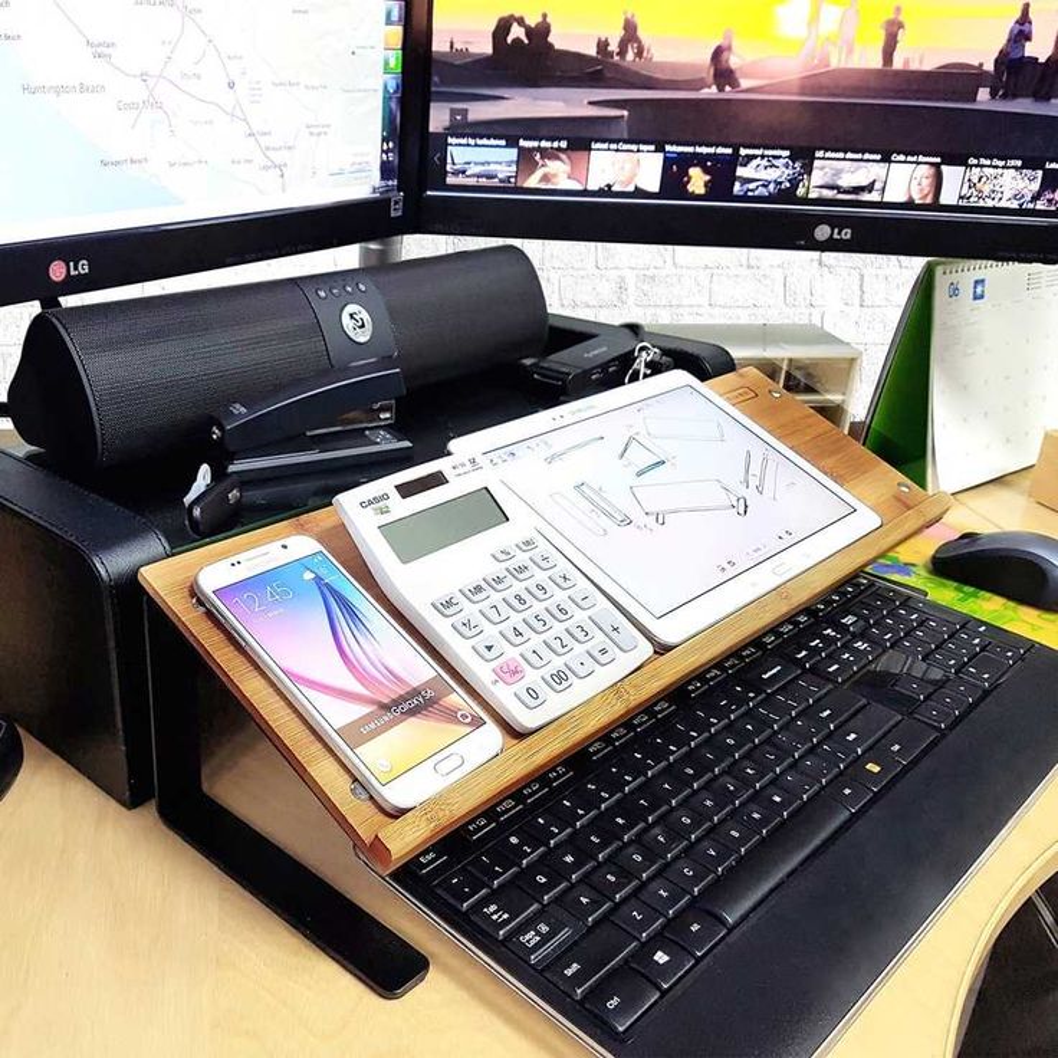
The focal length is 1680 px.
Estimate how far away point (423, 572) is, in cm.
76.9
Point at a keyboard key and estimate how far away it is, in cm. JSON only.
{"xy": [772, 861], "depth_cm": 73.8}
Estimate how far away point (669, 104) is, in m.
1.013
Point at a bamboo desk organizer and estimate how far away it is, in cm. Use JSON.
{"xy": [582, 719], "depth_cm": 74.2}
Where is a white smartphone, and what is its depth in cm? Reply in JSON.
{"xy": [350, 669], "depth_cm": 72.4}
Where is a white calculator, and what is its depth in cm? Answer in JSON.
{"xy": [490, 588], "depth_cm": 77.6}
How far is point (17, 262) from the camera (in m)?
0.801
